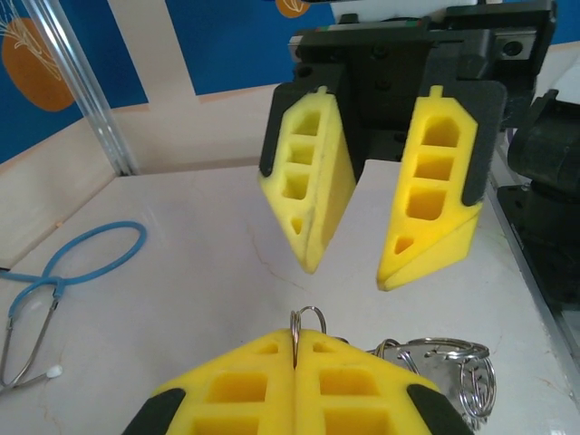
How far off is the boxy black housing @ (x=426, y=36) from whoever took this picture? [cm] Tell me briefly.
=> Roughly 12.3 centimetres from the viewpoint.
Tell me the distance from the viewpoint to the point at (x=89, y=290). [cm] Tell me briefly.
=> 47.2 centimetres.
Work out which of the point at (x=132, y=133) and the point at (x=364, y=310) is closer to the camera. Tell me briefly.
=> The point at (x=364, y=310) sits closer.
